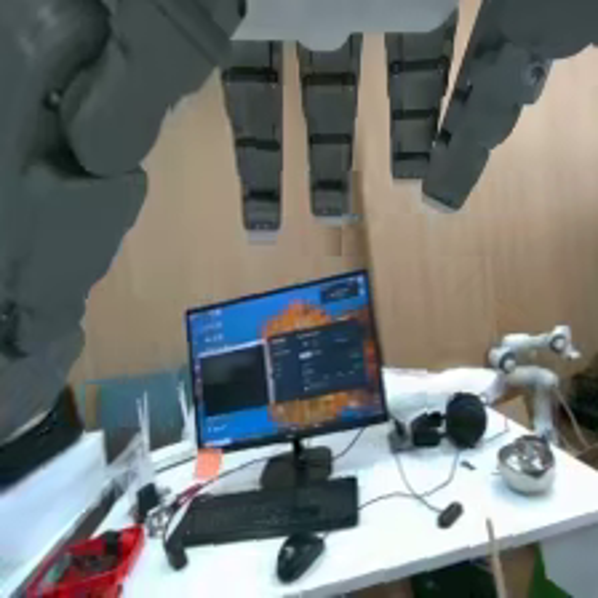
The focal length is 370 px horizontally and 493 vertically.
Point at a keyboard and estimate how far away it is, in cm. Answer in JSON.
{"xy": [329, 505], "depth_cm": 82.6}
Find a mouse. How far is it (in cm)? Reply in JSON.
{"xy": [300, 551], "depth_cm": 68.2}
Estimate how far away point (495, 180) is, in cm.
256.6
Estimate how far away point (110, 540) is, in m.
0.831
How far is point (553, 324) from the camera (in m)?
2.607
